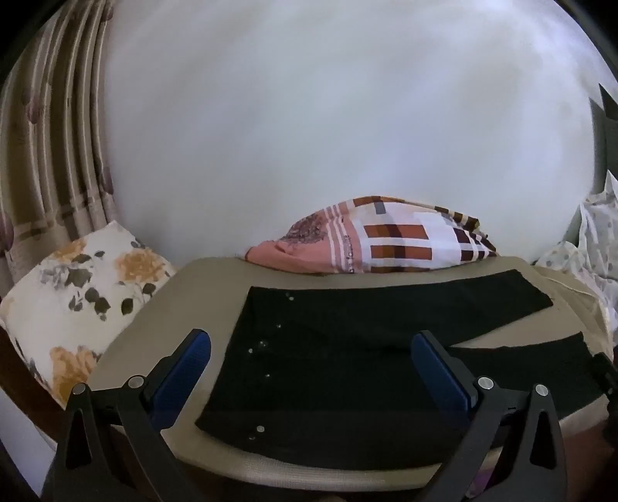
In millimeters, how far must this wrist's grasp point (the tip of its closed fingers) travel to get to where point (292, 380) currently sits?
237

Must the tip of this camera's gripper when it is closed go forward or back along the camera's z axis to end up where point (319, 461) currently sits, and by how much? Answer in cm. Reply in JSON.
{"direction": "forward", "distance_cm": 7.7}

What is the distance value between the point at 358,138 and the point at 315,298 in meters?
0.486

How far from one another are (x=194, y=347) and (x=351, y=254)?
0.509 metres

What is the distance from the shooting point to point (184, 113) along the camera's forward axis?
634mm

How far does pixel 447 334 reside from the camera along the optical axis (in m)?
0.383

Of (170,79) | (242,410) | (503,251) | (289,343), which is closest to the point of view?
(242,410)

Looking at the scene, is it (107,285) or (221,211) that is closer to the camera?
(107,285)

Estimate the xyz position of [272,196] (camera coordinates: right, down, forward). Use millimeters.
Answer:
(-125, -212, 755)

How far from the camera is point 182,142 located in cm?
68.5

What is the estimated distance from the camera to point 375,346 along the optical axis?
14.79 inches

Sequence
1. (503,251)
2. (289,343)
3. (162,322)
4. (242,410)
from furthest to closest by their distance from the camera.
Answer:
(503,251) → (162,322) → (289,343) → (242,410)

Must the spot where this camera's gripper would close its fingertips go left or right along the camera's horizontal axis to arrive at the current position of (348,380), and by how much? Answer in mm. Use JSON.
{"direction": "right", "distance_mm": 57}

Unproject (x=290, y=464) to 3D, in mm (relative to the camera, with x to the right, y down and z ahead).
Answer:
(-24, 246, 208)

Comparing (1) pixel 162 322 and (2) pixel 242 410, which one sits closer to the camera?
(2) pixel 242 410

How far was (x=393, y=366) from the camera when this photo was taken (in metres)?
0.327

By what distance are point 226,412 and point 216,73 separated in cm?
91.2

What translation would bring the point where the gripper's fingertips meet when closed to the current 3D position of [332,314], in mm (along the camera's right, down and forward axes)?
(45, 71, 338)

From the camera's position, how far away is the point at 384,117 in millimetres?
599

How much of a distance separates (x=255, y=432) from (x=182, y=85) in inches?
38.92

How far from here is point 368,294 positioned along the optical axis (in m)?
0.524

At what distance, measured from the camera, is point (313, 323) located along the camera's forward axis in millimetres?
443

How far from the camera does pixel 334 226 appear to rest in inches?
26.88

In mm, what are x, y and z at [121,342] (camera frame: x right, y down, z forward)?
(-439, 189, 399)

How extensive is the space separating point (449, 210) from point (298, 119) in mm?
568

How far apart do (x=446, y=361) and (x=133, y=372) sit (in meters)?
0.508
